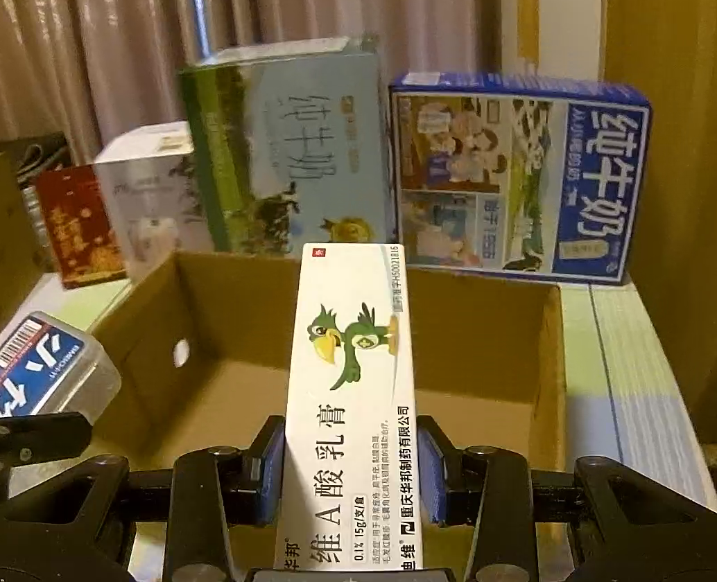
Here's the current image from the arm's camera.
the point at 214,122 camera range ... 50.5cm
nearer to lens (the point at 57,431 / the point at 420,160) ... the point at 57,431
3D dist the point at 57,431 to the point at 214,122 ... 41.1cm
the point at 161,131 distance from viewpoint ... 58.4cm
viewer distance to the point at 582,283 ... 58.4cm
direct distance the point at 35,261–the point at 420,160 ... 129.7cm
